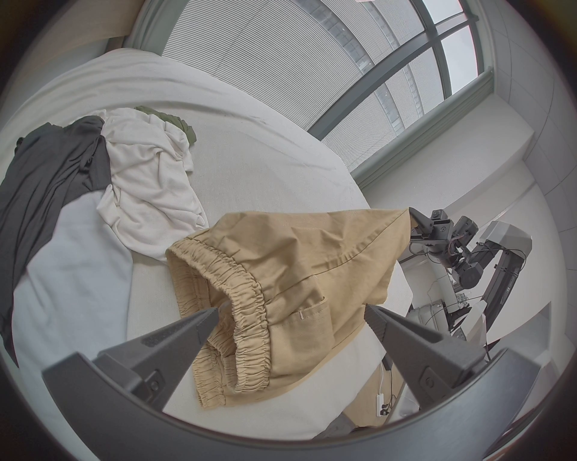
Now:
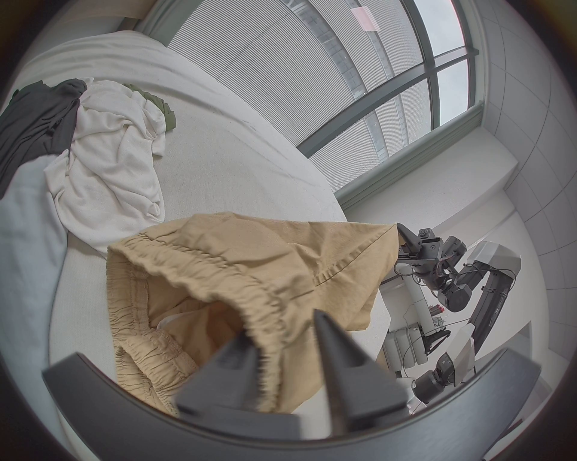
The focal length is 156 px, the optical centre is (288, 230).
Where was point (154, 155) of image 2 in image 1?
[187, 172]
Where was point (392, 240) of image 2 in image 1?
[405, 223]
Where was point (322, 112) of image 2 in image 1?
[329, 92]
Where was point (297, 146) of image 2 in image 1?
[309, 129]
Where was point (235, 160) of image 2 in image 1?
[254, 160]
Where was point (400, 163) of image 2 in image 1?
[416, 136]
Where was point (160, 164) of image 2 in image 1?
[193, 178]
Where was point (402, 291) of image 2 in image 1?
[425, 268]
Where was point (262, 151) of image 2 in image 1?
[276, 145]
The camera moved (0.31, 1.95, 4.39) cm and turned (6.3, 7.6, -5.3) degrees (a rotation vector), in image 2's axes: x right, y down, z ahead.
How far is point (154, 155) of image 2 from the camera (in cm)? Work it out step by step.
Match in image 1: (187, 172)
Lens distortion: too large to triangulate
Depth ~ 18.5 cm
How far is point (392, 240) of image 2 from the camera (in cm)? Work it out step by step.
Match in image 1: (405, 223)
Lens distortion: too large to triangulate
Depth ~ 22.0 cm
